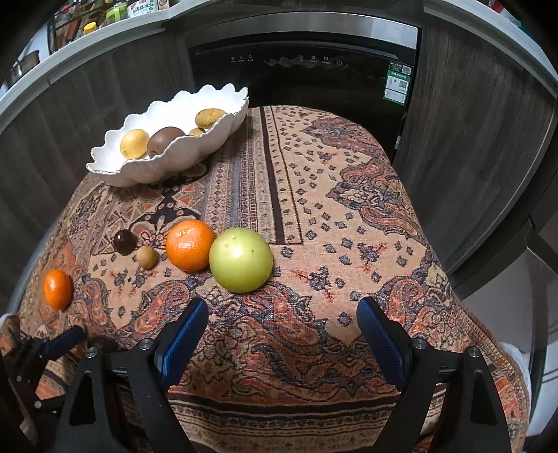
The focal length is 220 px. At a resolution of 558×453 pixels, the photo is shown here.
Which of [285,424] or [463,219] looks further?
[463,219]

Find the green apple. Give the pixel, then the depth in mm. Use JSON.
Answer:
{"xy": [241, 260], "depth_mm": 143}

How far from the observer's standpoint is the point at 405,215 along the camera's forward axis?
206mm

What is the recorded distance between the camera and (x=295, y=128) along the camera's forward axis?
0.322 metres

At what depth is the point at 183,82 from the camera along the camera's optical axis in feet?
1.610

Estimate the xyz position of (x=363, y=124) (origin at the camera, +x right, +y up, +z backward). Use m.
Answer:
(0.174, 0.248, -0.394)

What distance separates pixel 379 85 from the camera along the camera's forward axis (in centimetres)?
30.5

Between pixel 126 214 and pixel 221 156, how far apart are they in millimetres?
156

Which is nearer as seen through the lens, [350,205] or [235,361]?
[235,361]

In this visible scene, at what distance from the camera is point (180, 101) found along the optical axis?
0.345 meters

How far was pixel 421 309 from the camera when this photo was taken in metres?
0.144

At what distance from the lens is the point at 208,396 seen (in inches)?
4.49

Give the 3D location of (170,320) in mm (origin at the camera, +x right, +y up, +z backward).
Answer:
(-93, -67, -153)

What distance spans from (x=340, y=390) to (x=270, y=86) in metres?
0.566

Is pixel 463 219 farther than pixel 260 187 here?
Yes

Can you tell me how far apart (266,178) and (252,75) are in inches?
14.77

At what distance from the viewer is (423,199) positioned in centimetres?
44.5

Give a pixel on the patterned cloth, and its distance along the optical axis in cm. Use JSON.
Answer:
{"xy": [331, 209], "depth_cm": 21.3}

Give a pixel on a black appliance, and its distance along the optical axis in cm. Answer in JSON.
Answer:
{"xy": [303, 80], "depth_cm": 37.6}

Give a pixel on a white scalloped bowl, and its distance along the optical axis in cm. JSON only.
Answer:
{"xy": [115, 174], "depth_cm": 19.6}

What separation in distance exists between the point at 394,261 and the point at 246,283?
0.419 feet
